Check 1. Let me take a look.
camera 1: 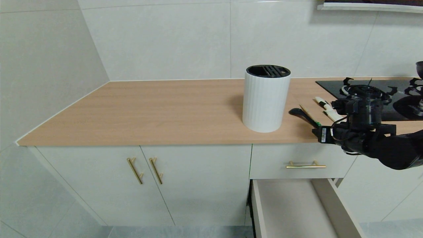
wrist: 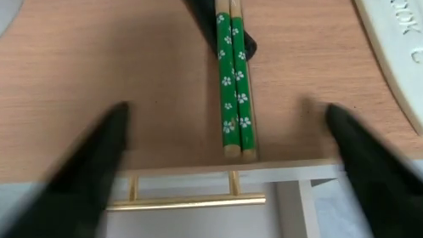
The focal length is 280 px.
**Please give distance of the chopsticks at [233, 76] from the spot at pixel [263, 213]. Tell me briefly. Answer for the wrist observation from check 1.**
Somewhere around 17.1 inches.

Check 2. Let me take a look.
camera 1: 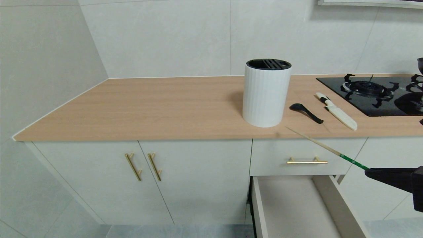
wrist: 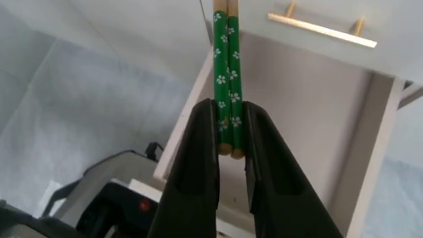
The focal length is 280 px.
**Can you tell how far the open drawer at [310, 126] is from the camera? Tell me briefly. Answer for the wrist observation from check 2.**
25.3 inches from the camera.

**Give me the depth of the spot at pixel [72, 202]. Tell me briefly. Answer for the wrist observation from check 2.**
Approximately 32.5 inches.

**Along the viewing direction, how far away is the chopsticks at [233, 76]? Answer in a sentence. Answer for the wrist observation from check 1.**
That's 6.1 inches.

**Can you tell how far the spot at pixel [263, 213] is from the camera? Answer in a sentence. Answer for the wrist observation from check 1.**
That's 20.9 inches.

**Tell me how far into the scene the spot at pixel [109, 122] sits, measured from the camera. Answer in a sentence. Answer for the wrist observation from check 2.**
It's 43.8 inches away.

